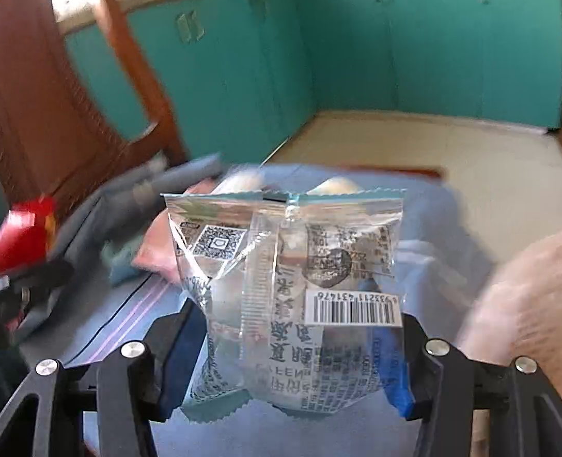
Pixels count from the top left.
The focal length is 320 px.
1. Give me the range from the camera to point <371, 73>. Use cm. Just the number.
134.7
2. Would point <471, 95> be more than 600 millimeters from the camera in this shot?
yes
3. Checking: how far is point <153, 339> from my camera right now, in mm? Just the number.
82
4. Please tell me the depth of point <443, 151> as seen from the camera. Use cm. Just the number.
116.1
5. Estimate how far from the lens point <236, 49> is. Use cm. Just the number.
101.1
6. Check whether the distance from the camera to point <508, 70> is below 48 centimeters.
no
